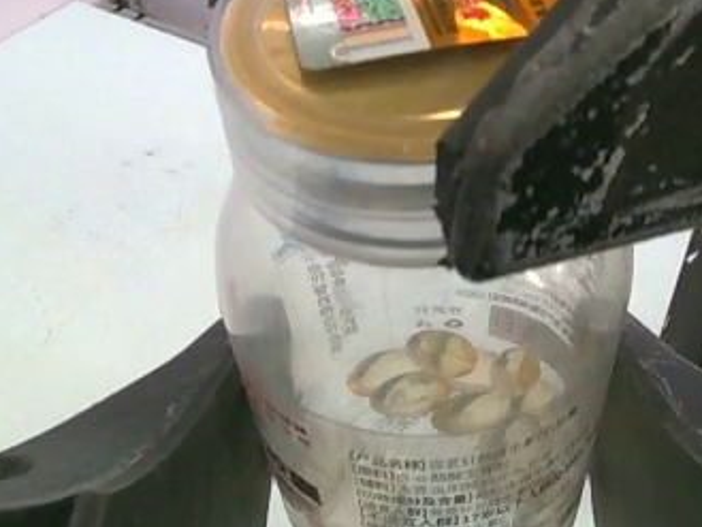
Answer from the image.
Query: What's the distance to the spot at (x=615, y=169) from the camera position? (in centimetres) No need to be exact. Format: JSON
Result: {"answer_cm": 7}
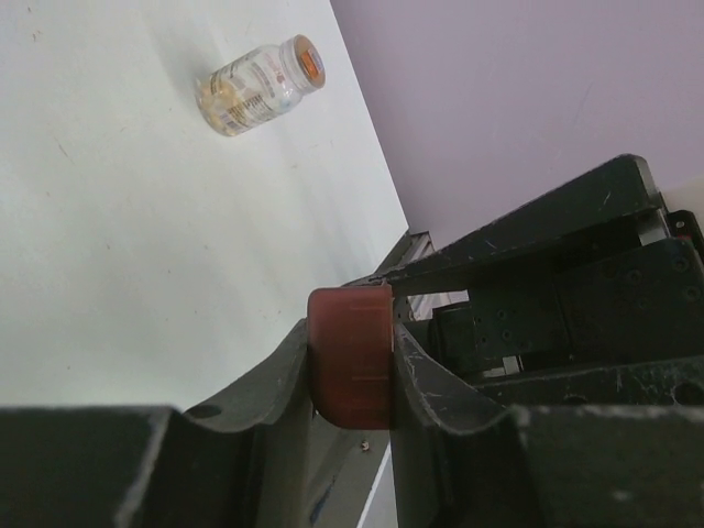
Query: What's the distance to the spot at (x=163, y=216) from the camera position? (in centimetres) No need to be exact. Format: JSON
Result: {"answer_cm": 29}
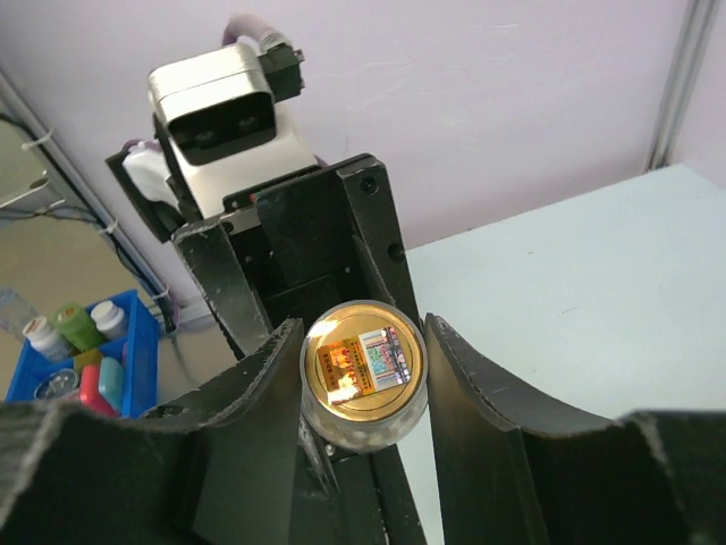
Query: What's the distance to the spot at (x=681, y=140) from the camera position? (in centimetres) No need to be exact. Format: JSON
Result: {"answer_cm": 85}
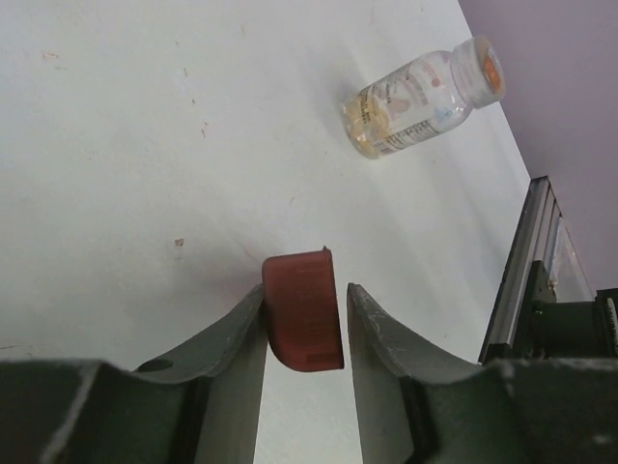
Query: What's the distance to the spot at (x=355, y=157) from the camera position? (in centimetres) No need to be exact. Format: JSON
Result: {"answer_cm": 27}
